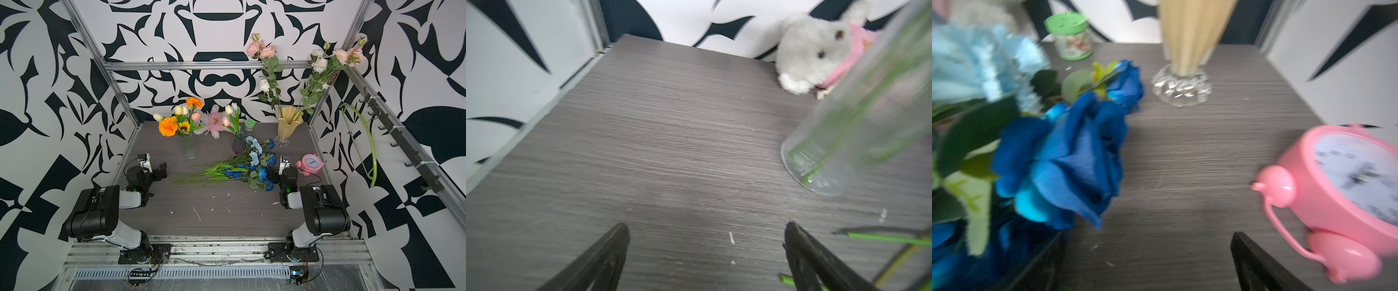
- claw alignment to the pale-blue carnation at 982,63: Left by 4.3in, up by 3.4in.
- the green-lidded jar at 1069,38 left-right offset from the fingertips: Left by 6.0in.
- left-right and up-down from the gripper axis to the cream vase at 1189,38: Right by 1.4in, up by 4.3in.
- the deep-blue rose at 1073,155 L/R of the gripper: Left.
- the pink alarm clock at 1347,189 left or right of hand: Right.
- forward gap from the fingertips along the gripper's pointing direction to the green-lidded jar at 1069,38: 10.5in.
